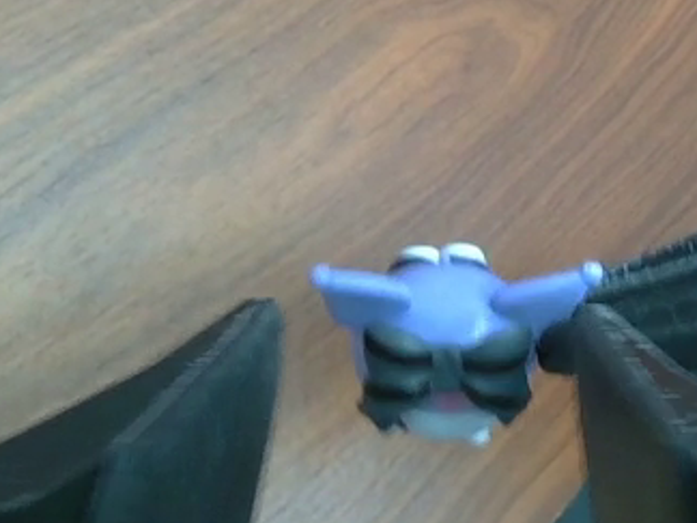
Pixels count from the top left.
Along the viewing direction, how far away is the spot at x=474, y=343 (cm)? 14.8 centimetres from the camera.
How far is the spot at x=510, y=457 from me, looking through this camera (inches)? Looks like 13.2 inches.
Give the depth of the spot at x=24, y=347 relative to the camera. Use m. Close to 0.273 metres.
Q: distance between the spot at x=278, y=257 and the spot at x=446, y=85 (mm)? About 108 millimetres, straight-line.
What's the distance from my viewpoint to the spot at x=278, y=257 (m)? It's 0.310 metres away.
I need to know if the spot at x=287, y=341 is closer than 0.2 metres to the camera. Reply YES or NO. NO
